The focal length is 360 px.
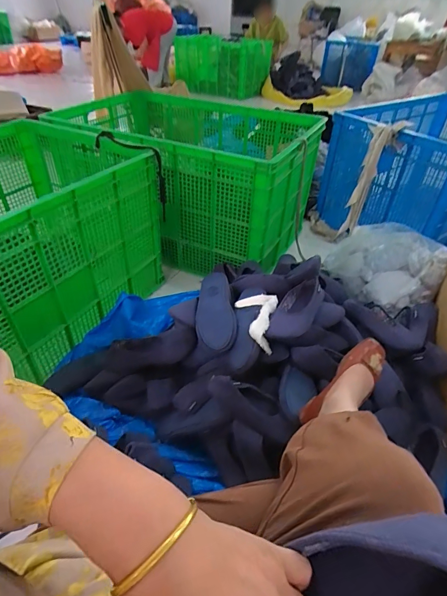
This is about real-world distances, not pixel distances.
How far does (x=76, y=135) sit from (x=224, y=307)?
919mm

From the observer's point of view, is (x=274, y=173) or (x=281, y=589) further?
(x=274, y=173)

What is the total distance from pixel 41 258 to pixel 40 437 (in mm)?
853

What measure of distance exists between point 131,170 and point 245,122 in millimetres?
1234

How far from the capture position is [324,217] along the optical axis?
6.728ft

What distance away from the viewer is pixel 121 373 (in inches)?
38.69

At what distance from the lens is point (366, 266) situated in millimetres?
1390

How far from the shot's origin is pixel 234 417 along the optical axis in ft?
2.736

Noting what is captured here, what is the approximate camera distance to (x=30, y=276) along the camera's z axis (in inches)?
36.90

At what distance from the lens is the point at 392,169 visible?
1611 mm

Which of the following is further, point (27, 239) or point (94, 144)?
point (94, 144)

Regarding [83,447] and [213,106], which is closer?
[83,447]

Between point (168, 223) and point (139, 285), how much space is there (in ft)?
1.045

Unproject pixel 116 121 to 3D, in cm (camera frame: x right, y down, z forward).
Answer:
(-57.8, -94.8, 195.2)

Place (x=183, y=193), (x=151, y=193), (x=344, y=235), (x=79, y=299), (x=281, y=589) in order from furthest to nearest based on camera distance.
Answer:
(x=344, y=235), (x=183, y=193), (x=151, y=193), (x=79, y=299), (x=281, y=589)

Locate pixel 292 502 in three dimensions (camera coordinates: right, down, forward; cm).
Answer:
(6.8, 20.0, 34.1)

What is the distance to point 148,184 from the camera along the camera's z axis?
1243mm

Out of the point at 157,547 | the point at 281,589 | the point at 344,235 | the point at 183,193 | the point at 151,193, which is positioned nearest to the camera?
the point at 157,547

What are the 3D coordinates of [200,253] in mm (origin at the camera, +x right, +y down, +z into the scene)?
(-98, -190, 1540)

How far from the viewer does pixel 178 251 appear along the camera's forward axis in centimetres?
160.4

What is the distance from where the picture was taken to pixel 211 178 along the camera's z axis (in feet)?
4.247

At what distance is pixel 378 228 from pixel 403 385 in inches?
34.77

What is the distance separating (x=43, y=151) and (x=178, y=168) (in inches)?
22.59
